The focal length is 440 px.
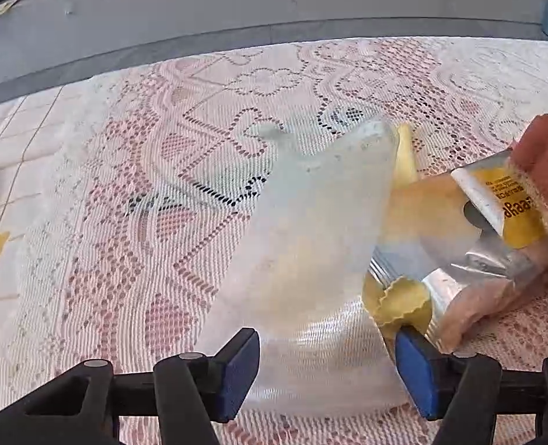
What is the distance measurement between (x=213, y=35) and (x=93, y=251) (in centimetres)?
140.6

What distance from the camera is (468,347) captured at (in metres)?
0.170

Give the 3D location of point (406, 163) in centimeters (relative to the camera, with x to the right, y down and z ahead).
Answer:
(7.9, -3.6, 25.2)

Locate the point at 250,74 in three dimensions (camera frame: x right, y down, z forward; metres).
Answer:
(-0.022, -0.124, 0.351)

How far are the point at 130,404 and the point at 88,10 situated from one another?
1.623m

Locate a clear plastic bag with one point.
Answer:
(320, 253)

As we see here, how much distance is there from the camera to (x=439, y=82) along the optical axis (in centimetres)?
32.0

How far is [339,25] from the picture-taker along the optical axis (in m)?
1.417

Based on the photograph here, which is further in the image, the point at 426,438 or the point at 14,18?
the point at 14,18

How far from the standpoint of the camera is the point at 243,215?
9.48 inches

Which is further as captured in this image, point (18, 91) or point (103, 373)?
point (18, 91)

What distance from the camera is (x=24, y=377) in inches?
7.21

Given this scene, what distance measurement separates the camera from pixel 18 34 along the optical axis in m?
1.351

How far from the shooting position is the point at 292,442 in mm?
154

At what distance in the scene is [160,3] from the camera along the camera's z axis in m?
1.358

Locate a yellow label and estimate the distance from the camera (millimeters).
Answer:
[506,204], 172 millimeters

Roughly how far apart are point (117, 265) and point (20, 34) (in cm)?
162.8

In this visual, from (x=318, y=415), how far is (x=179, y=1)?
151.6cm

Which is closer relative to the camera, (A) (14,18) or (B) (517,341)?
(B) (517,341)
